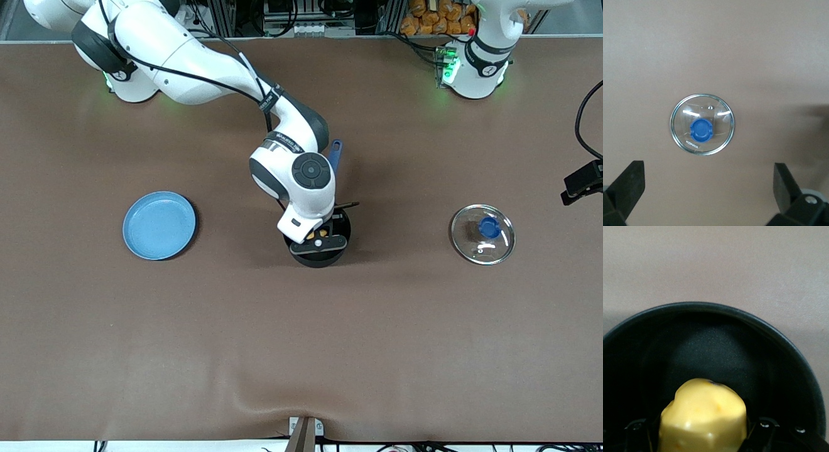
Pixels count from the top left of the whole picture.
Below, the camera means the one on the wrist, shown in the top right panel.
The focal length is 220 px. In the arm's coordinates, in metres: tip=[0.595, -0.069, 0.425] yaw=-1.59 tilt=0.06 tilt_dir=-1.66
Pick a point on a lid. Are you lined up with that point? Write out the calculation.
Lid: at (701, 124)
Going straight down, the gripper lands at: (710, 101)
Error right in the picture ≈ -0.023 m
Error up in the picture ≈ -0.048 m
Picture right, in the arm's axes = (cos(yaw), sin(yaw)) = (cos(-1.59), sin(-1.59)) = (-0.019, -1.000)
Picture up, in the arm's axes = (-sin(yaw), cos(yaw)) = (1.000, -0.019)
Move = error right × picture right + error up × picture up = -0.023 × (-0.019, -1.000) + (-0.048) × (1.000, -0.019) = (-0.048, 0.024) m
Goal = tip + move = (0.595, -0.069) + (-0.048, 0.024) = (0.547, -0.045) m
Length of the move = √((-0.048)² + 0.024²) = 0.054 m
Lined up (within 0.02 m)? 0.054 ≥ 0.02, so no
